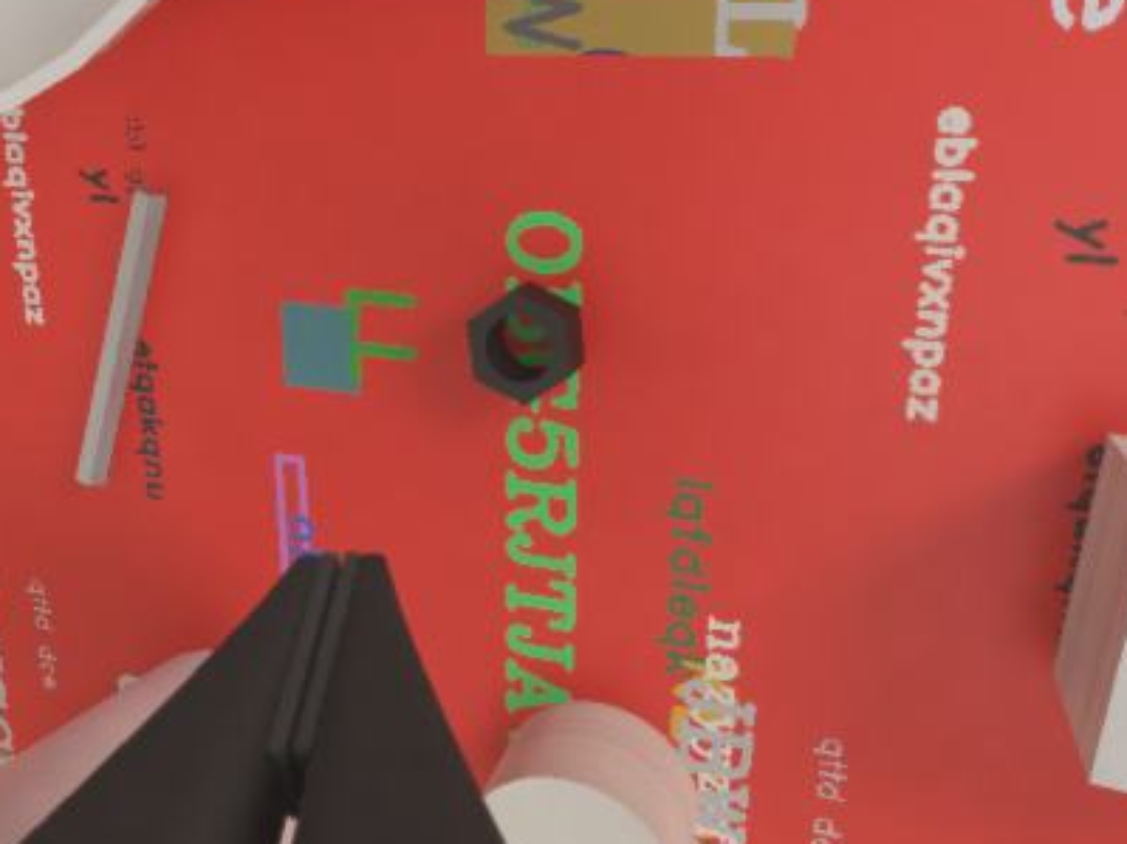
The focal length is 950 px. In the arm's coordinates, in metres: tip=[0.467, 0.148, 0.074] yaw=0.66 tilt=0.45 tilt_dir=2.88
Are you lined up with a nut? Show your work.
Nut: at (498, 354)
Spot straight below the gripper: (571, 372)
Gap right in the picture ≈ -0.013 m
Gap up in the picture ≈ 0.005 m
Picture right, in the arm's axes = (cos(yaw), sin(yaw)) = (cos(0.66), sin(0.66)) = (0.790, 0.613)
Picture up, in the arm's axes = (-sin(yaw), cos(yaw)) = (-0.613, 0.790)
Move = gap right × picture right + gap up × picture up = -0.013 × (0.790, 0.613) + 0.005 × (-0.613, 0.790) = (-0.013, -0.004) m
Target = tip + move = (0.467, 0.148) + (-0.013, -0.004) = (0.454, 0.144) m
Length of the move = √((-0.013)² + (-0.004)²) = 0.014 m
Lined up (within 0.02 m)? 0.014 < 0.02, so yes
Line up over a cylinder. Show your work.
Cylinder: at (591, 788)
Spot straight below the gripper: (571, 372)
Gap right in the picture ≈ 0.009 m
Gap up in the picture ≈ -0.073 m
Picture right, in the arm's axes = (cos(yaw), sin(yaw)) = (cos(0.66), sin(0.66)) = (0.790, 0.613)
Picture up, in the arm's axes = (-sin(yaw), cos(yaw)) = (-0.613, 0.790)
Move = gap right × picture right + gap up × picture up = 0.009 × (0.790, 0.613) + (-0.073) × (-0.613, 0.790) = (0.052, -0.052) m
Target = tip + move = (0.467, 0.148) + (0.052, -0.052) = (0.519, 0.096) m
Length of the move = √(0.052² + (-0.052)²) = 0.074 m
Lined up already (within 0.02 m)? 0.074 ≥ 0.02, so no
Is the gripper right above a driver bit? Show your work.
Driver bit: at (122, 331)
Spot straight below the gripper: (571, 372)
Gap right in the picture ≈ -0.099 m
Gap up in the picture ≈ 0.006 m
Picture right, in the arm's axes = (cos(yaw), sin(yaw)) = (cos(0.66), sin(0.66)) = (0.790, 0.613)
Picture up, in the arm's axes = (-sin(yaw), cos(yaw)) = (-0.613, 0.790)
Move = gap right × picture right + gap up × picture up = -0.099 × (0.790, 0.613) + 0.006 × (-0.613, 0.790) = (-0.082, -0.056) m
Target = tip + move = (0.467, 0.148) + (-0.082, -0.056) = (0.385, 0.092) m
Length of the move = √((-0.082)² + (-0.056)²) = 0.099 m
Lined up (within 0.02 m)? 0.099 ≥ 0.02, so no
